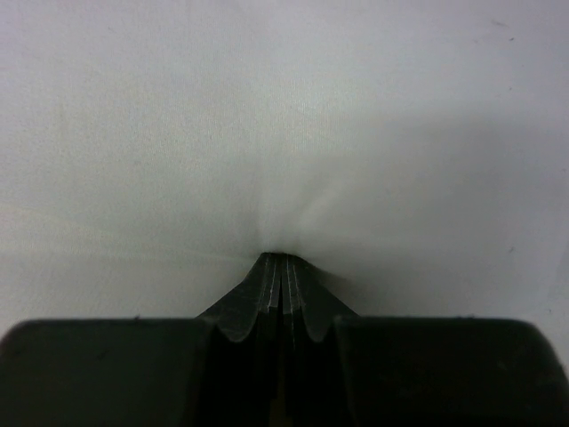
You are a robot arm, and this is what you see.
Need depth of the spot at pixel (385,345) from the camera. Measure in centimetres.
3.2
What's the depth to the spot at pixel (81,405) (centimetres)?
2.9
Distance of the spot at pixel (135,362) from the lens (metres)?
0.031
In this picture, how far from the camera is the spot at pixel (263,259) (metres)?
0.129
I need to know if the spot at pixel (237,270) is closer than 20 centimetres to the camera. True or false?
true
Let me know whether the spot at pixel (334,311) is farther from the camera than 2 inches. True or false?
true
